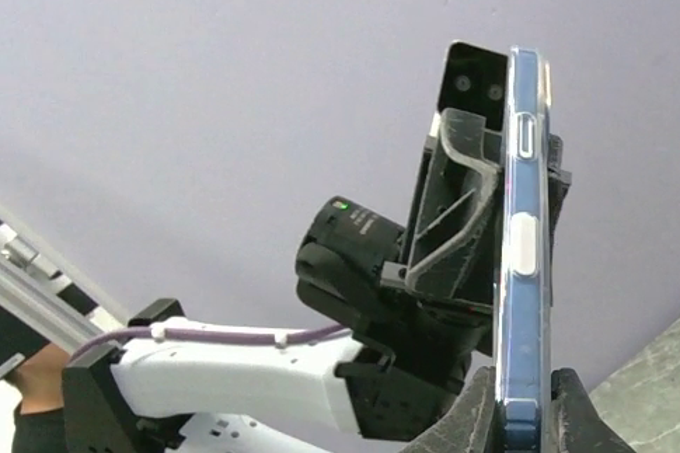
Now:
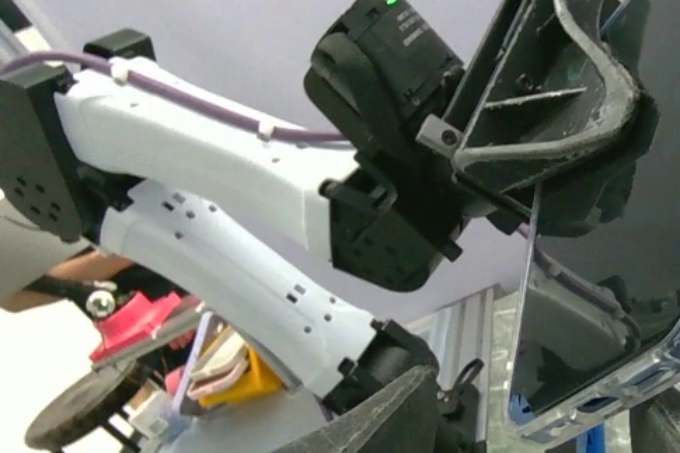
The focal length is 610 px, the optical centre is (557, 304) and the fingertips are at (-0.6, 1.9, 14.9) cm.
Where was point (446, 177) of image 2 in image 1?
[427, 320]
